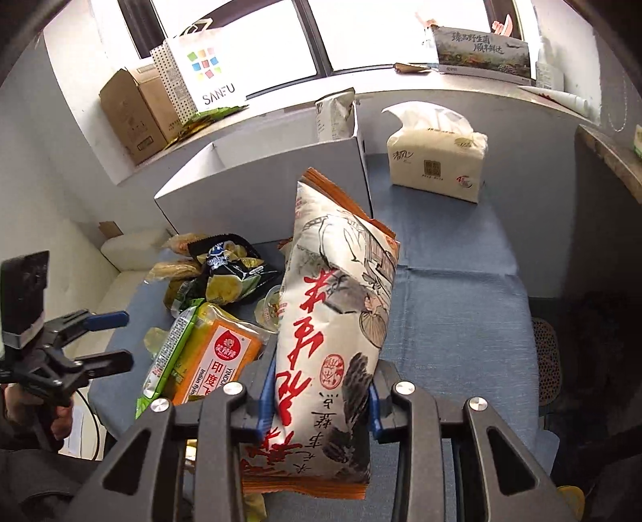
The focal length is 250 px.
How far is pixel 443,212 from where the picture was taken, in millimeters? 290 mm.
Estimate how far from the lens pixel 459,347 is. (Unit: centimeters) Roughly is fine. 18 cm.
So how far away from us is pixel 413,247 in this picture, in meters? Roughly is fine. 0.26 m.
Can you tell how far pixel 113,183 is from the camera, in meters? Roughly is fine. 0.68 m.
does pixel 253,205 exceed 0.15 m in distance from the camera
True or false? True.
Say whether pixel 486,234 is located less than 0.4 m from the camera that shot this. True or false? True.
